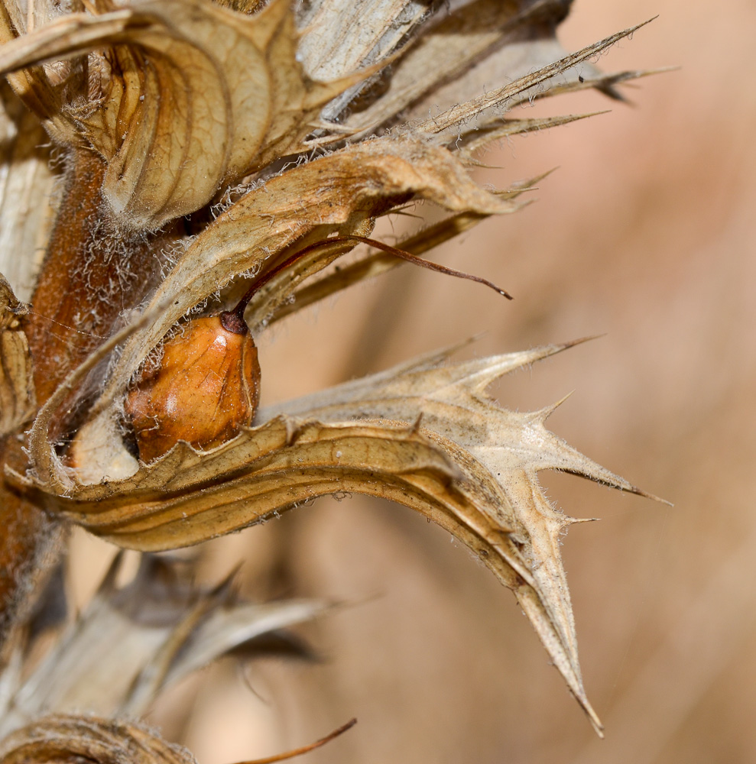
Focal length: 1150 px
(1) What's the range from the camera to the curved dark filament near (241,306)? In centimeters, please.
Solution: That's 9.7 centimetres.
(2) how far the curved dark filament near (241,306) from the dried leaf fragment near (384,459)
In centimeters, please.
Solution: Approximately 1.8 centimetres.
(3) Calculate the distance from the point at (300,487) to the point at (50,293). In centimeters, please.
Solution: The distance is about 3.1 centimetres.
